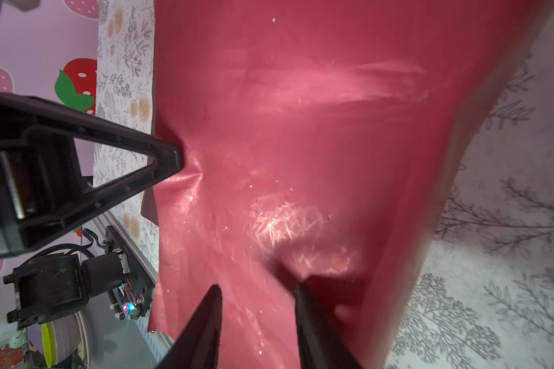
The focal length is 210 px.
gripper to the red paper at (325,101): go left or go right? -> My answer: right.
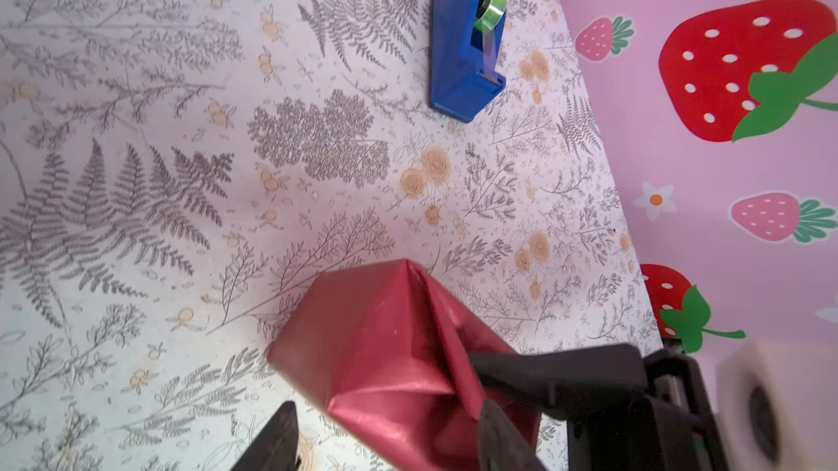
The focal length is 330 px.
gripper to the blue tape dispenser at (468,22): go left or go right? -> My answer: right.
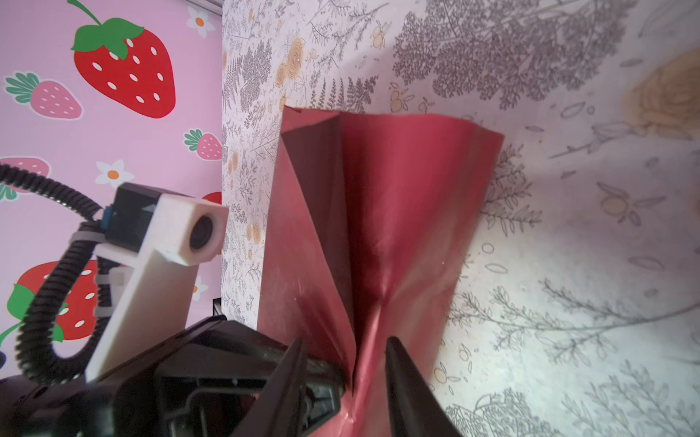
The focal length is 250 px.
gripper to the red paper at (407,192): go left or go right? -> My answer: right.
